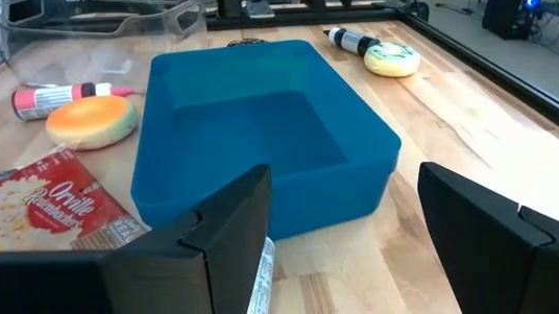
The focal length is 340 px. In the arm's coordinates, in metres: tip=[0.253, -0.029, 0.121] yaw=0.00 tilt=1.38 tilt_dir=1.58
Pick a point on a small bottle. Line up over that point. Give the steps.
Small bottle: pixel (35, 101)
Spot straight below the gripper: below the image
Error right in the image ~ -0.334 m
Error up in the image ~ 0.248 m
Image right, in the arm's axes = (cos(yaw), sin(yaw)) = (cos(0.00), sin(0.00)) = (1.000, 0.000)
Image up, in the arm's axes = (-sin(yaw), cos(yaw)) = (0.000, 1.000)
Move = error right * image right + error up * image up = -0.334 * (1.000, 0.000) + 0.248 * (0.000, 1.000) = (-0.334, 0.248) m
Target = tip + move = (0.253, -0.029) + (-0.334, 0.248) = (-0.081, 0.219) m
Length of the move = sqrt((-0.334)**2 + 0.248**2) = 0.416 m
Lined up before moving (within 0.02 m)? 0.416 >= 0.02, so no
